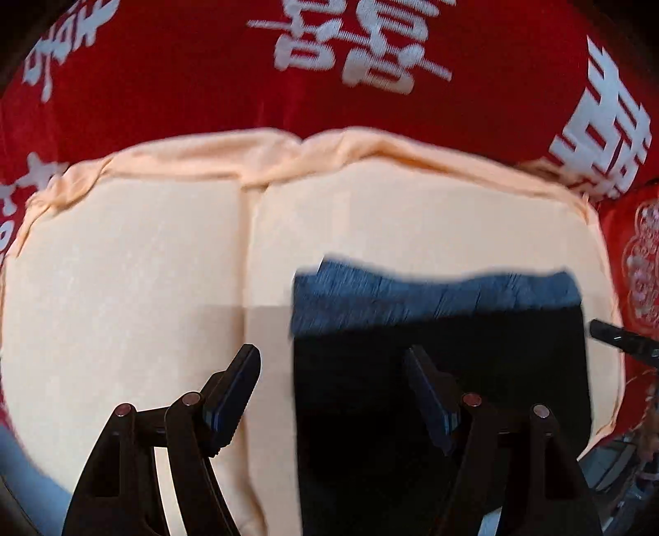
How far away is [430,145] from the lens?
0.238 meters

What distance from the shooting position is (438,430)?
68mm

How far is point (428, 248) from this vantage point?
0.723 ft

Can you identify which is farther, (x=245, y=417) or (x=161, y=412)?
(x=245, y=417)

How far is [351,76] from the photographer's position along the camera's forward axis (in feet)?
0.559

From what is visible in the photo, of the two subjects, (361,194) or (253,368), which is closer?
(253,368)

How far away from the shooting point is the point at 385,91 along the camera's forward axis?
7.19 inches

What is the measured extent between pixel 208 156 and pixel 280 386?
229 millimetres

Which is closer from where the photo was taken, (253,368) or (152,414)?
(152,414)

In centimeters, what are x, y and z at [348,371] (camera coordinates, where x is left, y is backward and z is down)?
(-0.9, -12.6, 4.7)

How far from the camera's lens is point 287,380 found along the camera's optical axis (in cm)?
19.3

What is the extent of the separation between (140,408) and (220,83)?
0.299 m

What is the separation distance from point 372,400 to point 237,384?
0.234ft

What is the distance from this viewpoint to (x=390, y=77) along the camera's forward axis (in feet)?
0.549

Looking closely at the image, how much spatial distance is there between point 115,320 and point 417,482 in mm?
261

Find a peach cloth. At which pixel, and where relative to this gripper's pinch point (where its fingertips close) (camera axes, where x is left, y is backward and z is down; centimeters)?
(123, 268), offset (19.3, -4.8, -4.6)

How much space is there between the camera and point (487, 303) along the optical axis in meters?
0.138

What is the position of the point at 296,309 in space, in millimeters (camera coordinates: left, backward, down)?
(20, -144, 16)
